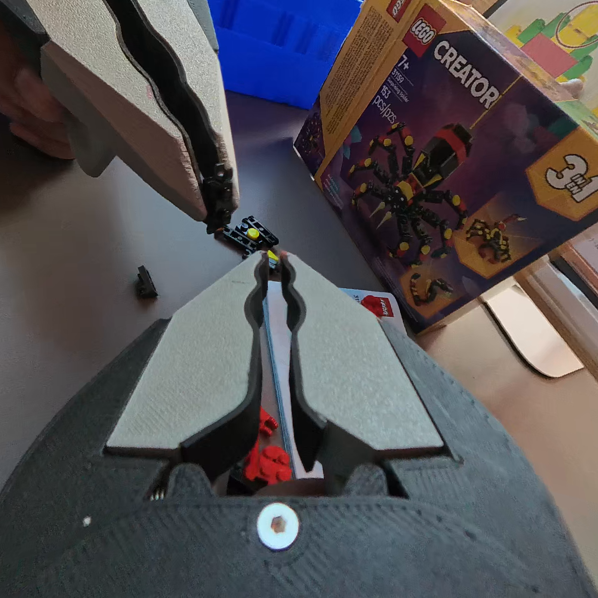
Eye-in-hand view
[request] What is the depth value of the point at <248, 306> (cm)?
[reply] It's 10.1 centimetres away.
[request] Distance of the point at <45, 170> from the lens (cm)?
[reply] Depth: 18.9 centimetres.
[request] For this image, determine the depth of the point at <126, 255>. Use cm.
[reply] Estimated at 18.5 centimetres.
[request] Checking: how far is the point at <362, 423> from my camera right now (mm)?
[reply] Estimated at 71 millimetres.
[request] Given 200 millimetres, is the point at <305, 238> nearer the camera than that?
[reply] no
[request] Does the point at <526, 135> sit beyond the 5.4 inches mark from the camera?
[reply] yes
